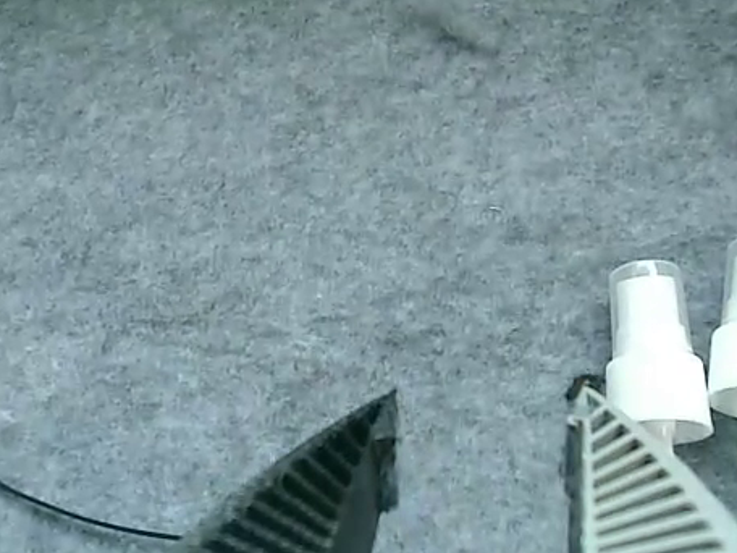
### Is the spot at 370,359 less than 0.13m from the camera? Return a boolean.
false

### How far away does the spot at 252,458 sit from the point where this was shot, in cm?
19.3cm

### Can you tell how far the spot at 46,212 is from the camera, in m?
0.249m

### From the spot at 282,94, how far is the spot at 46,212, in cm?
8.6cm

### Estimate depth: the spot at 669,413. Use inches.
6.1in

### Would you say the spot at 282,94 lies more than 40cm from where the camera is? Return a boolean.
false

